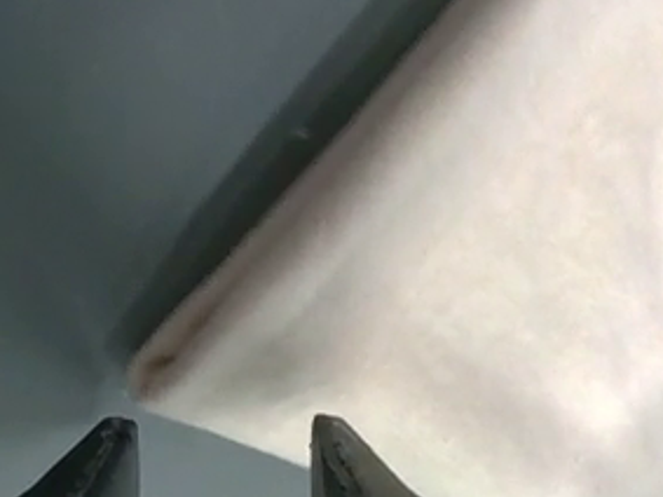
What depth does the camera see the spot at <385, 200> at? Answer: 15.9 cm or so.
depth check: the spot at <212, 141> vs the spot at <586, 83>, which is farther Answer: I think the spot at <586, 83>.
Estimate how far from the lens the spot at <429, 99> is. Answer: 15.4 cm from the camera.
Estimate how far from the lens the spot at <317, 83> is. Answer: Maybe 14.1 cm.
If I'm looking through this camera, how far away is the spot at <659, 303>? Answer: About 23.3 cm.
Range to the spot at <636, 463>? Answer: About 28.5 cm.
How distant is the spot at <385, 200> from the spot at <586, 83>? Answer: I get 4.5 cm.
